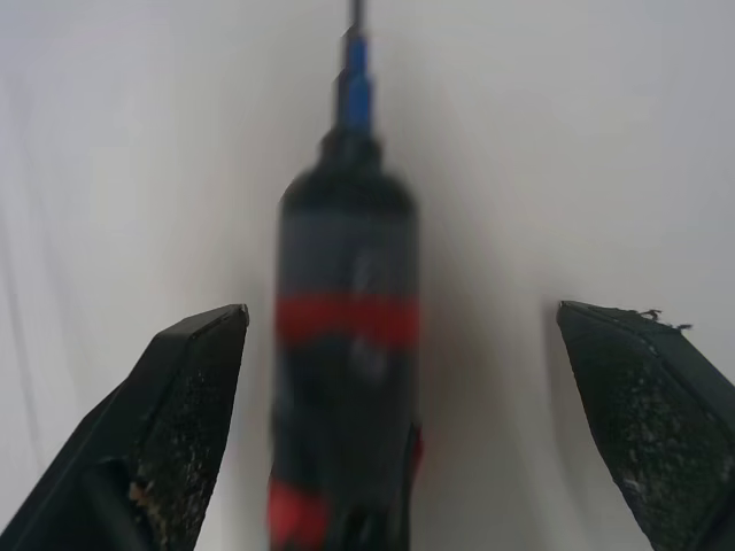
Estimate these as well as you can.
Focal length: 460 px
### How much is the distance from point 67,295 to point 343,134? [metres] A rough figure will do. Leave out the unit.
0.11

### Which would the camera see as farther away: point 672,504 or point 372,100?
point 372,100

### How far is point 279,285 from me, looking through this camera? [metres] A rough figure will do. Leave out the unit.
0.10

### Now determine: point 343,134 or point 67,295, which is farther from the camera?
point 67,295

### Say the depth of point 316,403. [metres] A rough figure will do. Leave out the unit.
0.09

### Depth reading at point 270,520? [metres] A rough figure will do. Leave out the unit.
0.09

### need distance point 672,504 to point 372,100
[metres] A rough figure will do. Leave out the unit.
0.09

